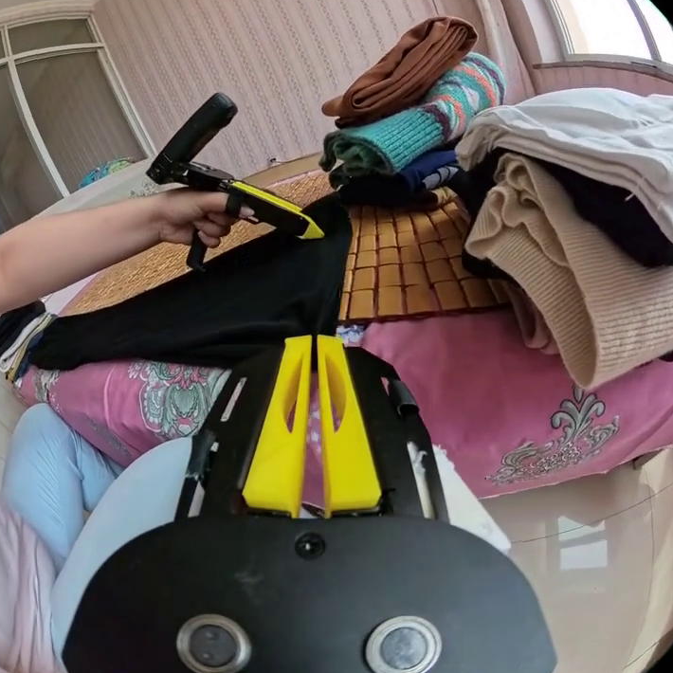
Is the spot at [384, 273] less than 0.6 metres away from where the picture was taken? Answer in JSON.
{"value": true}

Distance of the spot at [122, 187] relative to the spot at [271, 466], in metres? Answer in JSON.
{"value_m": 2.20}

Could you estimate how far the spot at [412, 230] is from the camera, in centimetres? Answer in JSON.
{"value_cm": 33}

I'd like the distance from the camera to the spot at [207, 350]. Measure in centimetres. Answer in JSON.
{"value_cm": 24}

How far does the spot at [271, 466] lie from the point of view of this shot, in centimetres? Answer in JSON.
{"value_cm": 6}

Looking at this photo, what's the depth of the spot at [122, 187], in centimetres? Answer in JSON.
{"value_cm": 130}

